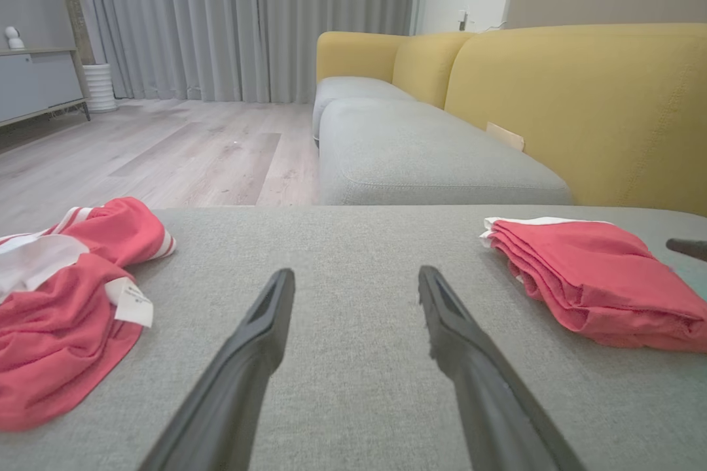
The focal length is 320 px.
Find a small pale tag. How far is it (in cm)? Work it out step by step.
Position in the image: (135, 308)
Edges: (122, 277), (137, 323)
Span in the image = √((137 - 122)² + (323 - 277)²) = 48 px
True span ≈ 3.6 cm
Distance from the camera = focal length × true span / span in the image = 320 × 3.6 / 48 = 24.0 cm
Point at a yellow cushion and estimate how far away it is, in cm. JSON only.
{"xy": [635, 102], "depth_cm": 62.5}
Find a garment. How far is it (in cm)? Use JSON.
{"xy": [30, 350], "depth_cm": 19.0}
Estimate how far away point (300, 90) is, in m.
3.52
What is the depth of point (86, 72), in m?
2.44
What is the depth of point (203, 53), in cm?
320.8
